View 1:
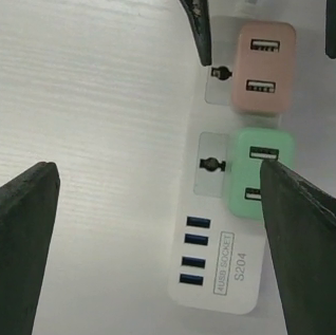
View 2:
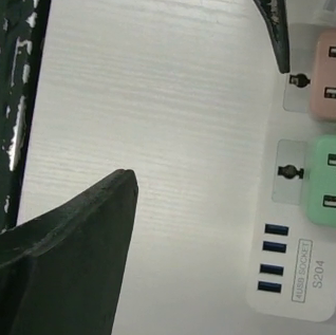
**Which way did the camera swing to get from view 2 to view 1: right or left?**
Right.

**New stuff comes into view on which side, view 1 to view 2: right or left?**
Left.

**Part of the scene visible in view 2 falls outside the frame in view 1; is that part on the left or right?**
Left.

